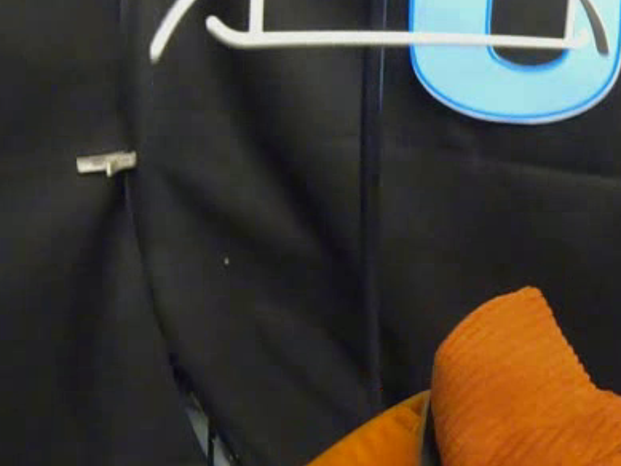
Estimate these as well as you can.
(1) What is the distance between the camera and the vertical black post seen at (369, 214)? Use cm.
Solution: approx. 47.5 centimetres
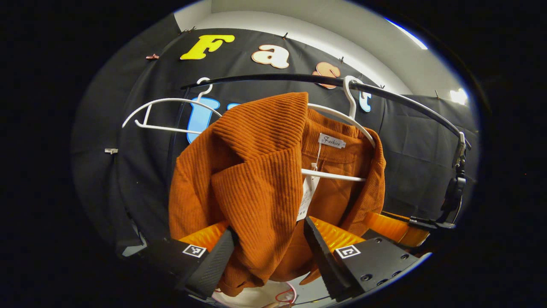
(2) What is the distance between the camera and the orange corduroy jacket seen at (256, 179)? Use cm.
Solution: approx. 11.0 centimetres
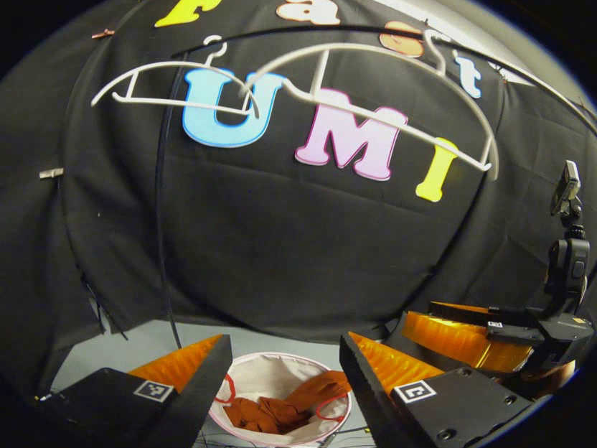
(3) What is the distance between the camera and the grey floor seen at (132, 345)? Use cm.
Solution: approx. 78.2 centimetres
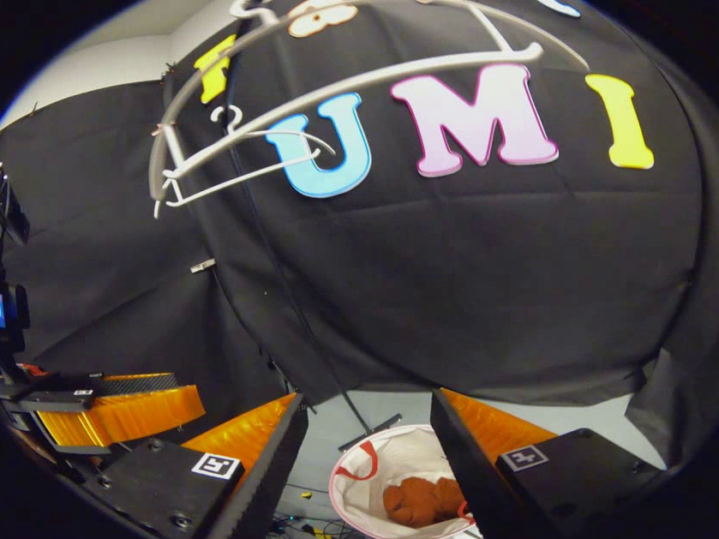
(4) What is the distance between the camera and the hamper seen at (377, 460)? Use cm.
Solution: approx. 49.4 centimetres
